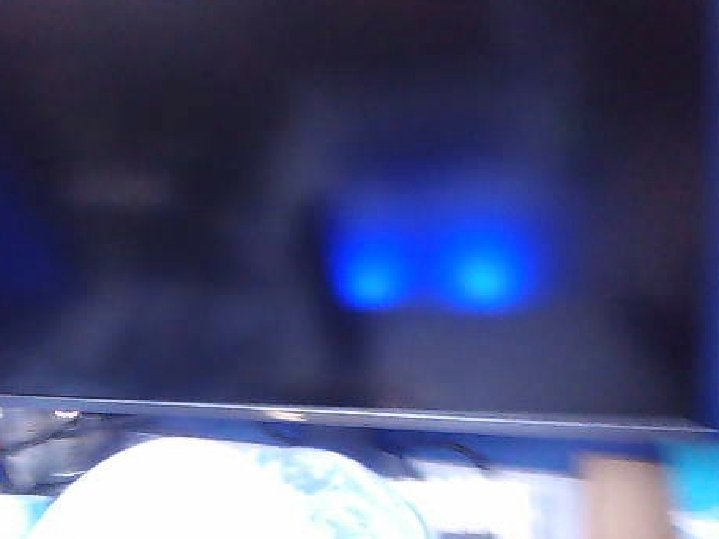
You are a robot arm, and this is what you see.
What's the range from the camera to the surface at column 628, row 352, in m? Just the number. 0.47
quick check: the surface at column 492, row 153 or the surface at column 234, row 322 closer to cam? surface at column 492, row 153
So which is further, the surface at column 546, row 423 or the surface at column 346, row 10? surface at column 546, row 423
